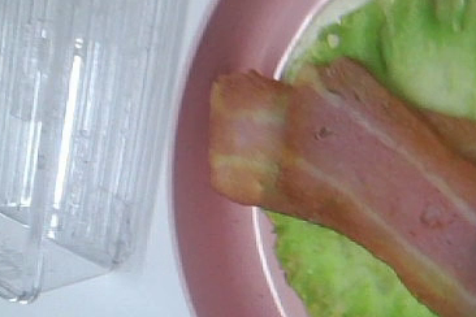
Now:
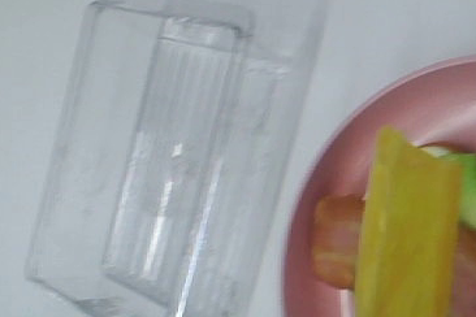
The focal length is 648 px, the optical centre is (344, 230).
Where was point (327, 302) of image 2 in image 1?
[238, 224]
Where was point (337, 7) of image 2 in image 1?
out of view
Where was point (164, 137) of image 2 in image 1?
[27, 16]
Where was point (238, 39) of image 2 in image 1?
out of view
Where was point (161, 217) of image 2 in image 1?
[31, 122]
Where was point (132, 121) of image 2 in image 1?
out of view
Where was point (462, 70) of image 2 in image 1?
out of view
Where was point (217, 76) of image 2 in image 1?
out of view
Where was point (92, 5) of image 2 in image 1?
out of view
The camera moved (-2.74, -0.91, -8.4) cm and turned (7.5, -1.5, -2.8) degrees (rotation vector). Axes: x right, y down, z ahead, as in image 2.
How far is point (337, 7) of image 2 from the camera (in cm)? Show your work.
Match in image 1: out of view, so can't triangulate
Depth ≈ 36.6 cm
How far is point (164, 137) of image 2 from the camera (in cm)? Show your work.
Match in image 1: (27, 16)
Lens distortion: small
Corrected for the turn = (27, 16) rotated by (-7.5, 1.5, 2.8) degrees = (67, 95)
Parallax in x = 67 - 164 = -97 px
Pixels from centre = 67 - 344 = -277 px
Depth = (focal length · move right - pixels from centre · move ahead) / parallax = (648 · (-2.74) - (-277) · (-8.4)) / (-97) = (-1775.52 - 2326.8) / (-97) = -4102.32 / (-97) = 42.3 cm
